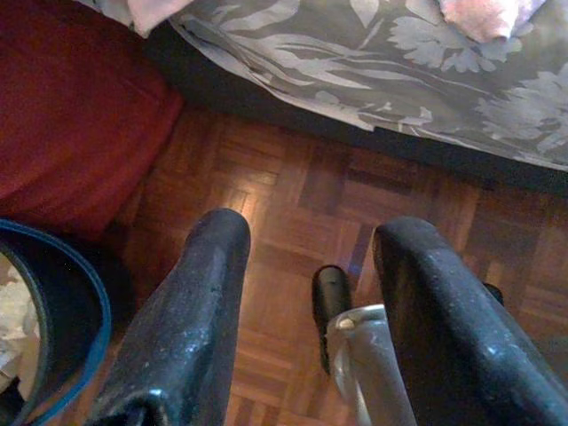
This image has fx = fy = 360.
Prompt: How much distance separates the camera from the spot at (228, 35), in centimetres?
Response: The spot at (228, 35) sits about 38.6 centimetres away.

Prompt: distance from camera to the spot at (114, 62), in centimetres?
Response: Maybe 48.9 centimetres.

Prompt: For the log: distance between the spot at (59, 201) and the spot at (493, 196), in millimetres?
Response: Close to 724 millimetres.

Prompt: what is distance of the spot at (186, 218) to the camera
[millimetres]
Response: The depth is 675 millimetres.

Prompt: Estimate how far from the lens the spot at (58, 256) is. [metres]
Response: It's about 0.463 metres away.

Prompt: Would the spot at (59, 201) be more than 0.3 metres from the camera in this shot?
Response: yes

